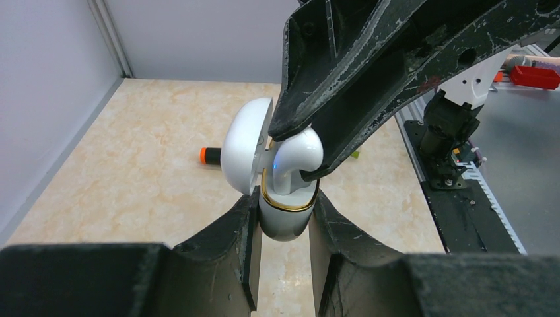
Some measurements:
> Tell which is farther away: the point at column 342, row 192 or the point at column 289, row 26.
That would be the point at column 342, row 192.
> How far from the camera would you say the point at column 202, row 181 is (inches)?
Somewhere near 21.3 inches.
> need distance the point at column 492, row 188 to the point at column 323, row 169
Give it in inches.
Around 23.4 inches.
> Which sits further from the lens, the point at column 323, row 169 or the point at column 144, row 111?
The farther one is the point at column 144, row 111.
> What's the range from the camera to the point at column 492, row 188 (inches)?
I'd estimate 21.5 inches.
> How far from the camera would you say the point at column 490, row 157 is (inches)?
Roughly 23.7 inches from the viewpoint.
